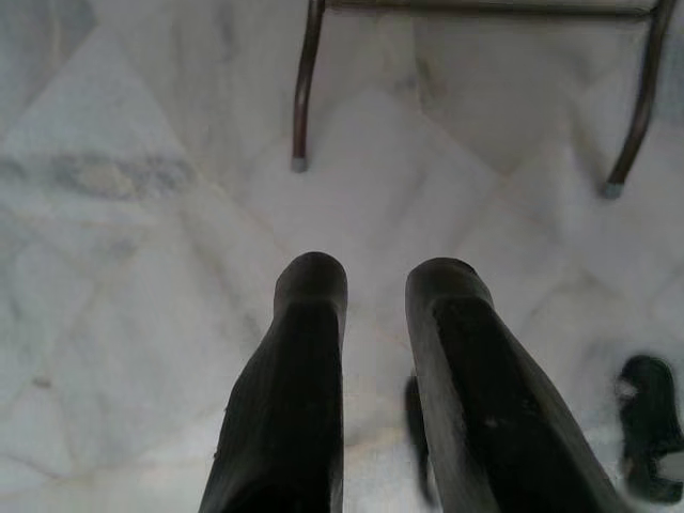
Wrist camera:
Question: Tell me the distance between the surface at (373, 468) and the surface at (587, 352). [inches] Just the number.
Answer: 13.5

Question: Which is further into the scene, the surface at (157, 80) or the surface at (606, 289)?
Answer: surface at (157, 80)

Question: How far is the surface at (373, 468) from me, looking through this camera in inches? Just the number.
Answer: 24.2

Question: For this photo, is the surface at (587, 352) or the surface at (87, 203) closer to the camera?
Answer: surface at (587, 352)

